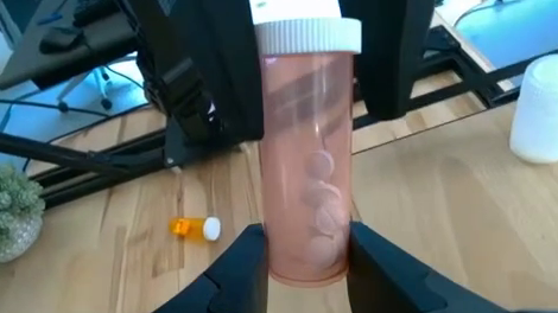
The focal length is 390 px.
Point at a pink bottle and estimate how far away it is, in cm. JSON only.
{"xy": [306, 46], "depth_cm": 8.3}
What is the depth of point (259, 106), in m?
0.089
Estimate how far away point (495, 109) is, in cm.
27.9
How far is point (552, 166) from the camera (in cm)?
23.8
